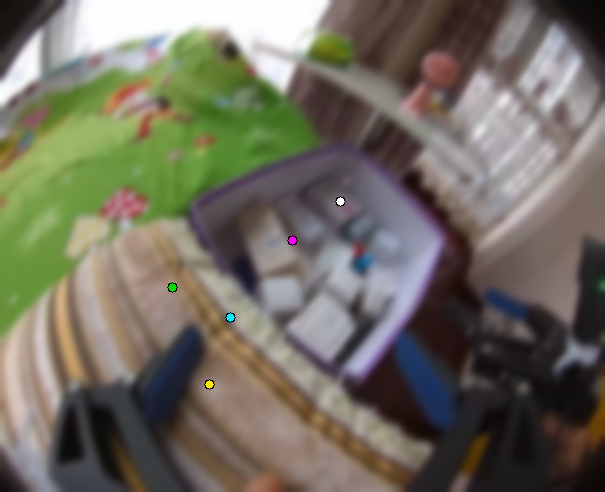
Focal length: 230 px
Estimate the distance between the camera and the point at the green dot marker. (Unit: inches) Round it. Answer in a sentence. From where the picture was taken, the point at the green dot marker is about 5 inches away.
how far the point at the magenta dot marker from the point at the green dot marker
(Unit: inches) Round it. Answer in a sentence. The actual distance between the point at the magenta dot marker and the point at the green dot marker is close to 10 inches.
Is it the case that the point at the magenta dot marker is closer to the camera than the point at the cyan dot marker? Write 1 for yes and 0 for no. 0
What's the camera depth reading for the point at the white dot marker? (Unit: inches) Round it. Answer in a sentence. The estimated depth of the point at the white dot marker from the camera is 16 inches.
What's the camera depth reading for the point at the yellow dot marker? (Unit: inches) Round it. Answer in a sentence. The point at the yellow dot marker is at a depth of 3 inches.
